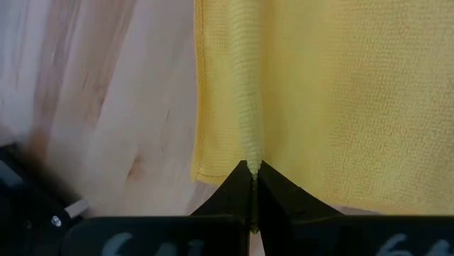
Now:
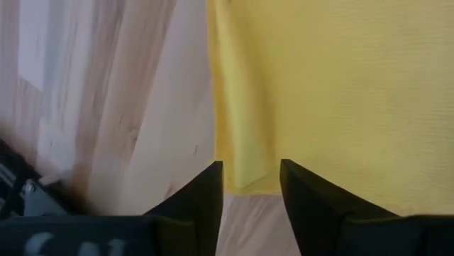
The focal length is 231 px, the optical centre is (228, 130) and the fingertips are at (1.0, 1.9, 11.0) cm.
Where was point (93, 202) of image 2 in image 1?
[52, 170]
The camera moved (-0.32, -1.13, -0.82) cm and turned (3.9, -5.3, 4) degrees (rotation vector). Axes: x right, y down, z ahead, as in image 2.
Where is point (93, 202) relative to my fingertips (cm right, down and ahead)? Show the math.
In image 1: (52, 170)
Lens distortion: small
Corrected for the turn = (52, 170) rotated by (-3.9, 5.3, -4) degrees = (85, 194)
Disparity in x = 85 - 93 = -8 px, too small to triangulate
Depth by eye ≈ 23.7 cm
Right of the camera ≈ -14.1 cm
Down from the camera ≈ 7.4 cm
From the fingertips = (right, down, depth) - fingertips = (-14.1, 7.4, 23.7) - (1.0, 1.9, 11.0) = (-15.1, 5.5, 12.7) cm
Between the fingers? no
